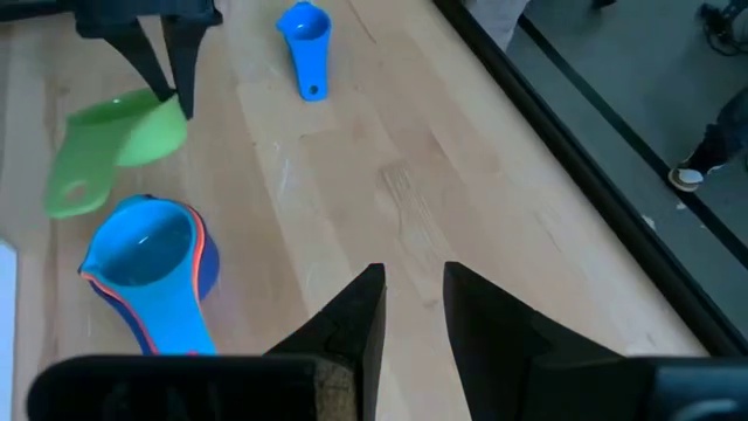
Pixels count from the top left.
Seen from the wrist camera, the blue cup at x=149, y=268 is offset from the fingertips by 0.19 metres left.
The fingertips would come level with the green cup at x=129, y=130 after a forward move of 0.12 metres.
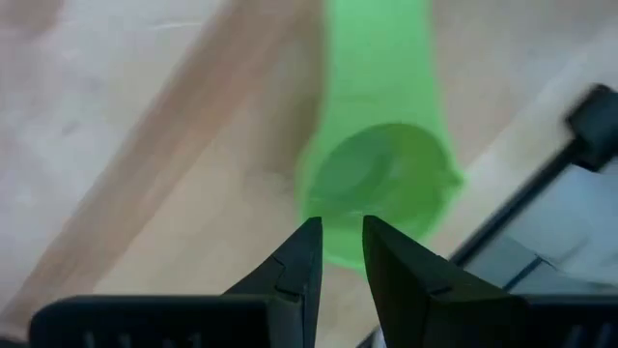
Seen from the wrist camera, the green cup at x=379, y=169 is offset from the fingertips by 0.02 metres right.
The fingertips would come level with the green cup at x=379, y=169 after a forward move of 0.03 metres.
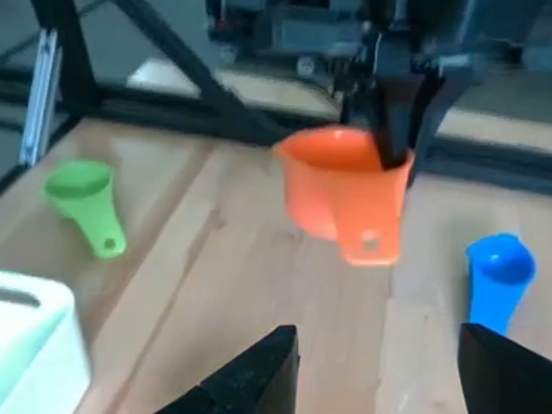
Seen from the wrist camera, the blue cup at x=500, y=258 is offset from the fingertips by 0.16 metres right.
The fingertips would come level with the blue cup at x=500, y=258 after a forward move of 0.35 metres.
